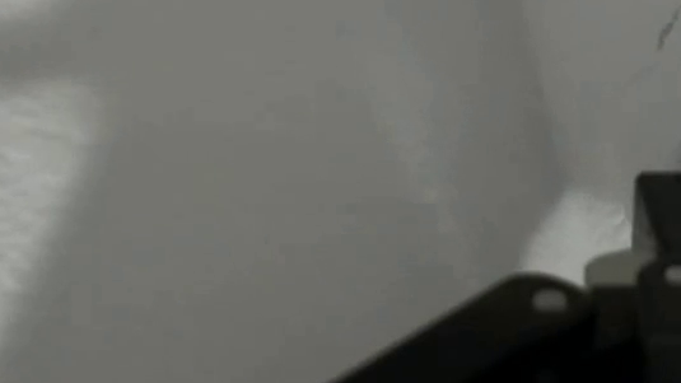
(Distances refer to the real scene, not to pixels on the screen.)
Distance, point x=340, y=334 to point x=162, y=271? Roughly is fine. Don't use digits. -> Three centimetres.
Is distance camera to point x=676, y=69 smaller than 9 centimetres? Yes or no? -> No.
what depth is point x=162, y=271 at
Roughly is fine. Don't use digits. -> Seventeen centimetres.
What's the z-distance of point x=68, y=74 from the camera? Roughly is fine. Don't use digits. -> Eighteen centimetres.
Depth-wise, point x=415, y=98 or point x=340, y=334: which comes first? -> Point x=340, y=334.
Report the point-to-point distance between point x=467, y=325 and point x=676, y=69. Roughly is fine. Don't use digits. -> Ten centimetres.
